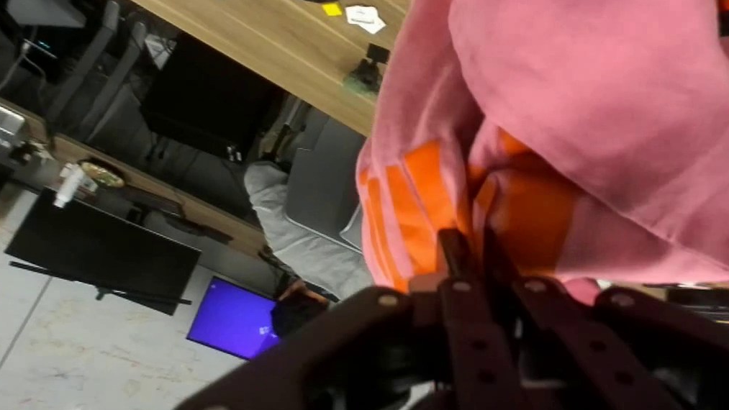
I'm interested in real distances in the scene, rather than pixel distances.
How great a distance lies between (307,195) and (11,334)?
209.1cm

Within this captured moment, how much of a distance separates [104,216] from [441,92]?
3.06 metres

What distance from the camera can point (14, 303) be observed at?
2820 millimetres

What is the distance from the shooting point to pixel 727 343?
4.11 inches

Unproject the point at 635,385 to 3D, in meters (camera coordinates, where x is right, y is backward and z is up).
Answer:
(0.044, -0.086, -0.030)

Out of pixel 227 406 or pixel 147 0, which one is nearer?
pixel 227 406

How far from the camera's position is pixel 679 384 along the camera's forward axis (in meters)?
0.11

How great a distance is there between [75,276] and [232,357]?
99.4cm

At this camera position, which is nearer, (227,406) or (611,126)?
(227,406)

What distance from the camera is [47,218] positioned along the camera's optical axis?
2773 millimetres

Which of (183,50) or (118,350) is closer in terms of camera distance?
(183,50)

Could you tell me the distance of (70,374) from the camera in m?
2.88

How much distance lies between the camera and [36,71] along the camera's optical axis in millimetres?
2613

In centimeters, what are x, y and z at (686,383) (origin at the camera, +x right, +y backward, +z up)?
(6.6, -10.8, -3.6)

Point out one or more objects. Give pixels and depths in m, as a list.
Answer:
- pink shirt (586,52): 0.144 m

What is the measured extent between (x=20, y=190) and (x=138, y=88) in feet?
2.74

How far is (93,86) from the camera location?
2872 mm

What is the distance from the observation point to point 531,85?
5.95 inches
